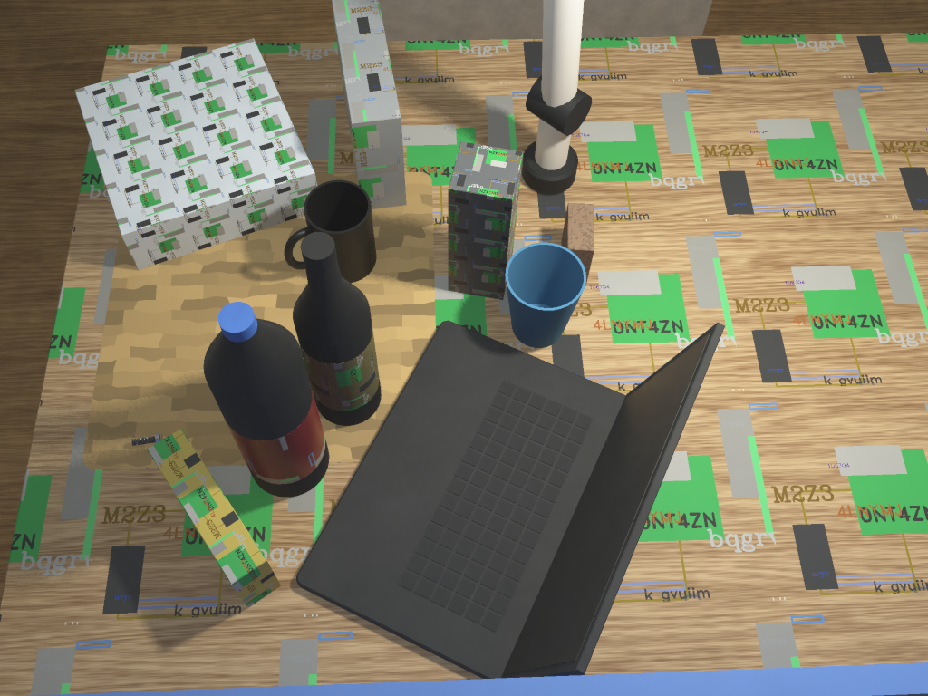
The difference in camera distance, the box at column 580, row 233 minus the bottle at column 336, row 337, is 8.2 inches.
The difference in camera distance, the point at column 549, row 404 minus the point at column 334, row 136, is -8.0 inches.
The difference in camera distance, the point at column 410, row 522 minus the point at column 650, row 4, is -55.2 inches.
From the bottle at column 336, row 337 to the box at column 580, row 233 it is 13.9 inches.
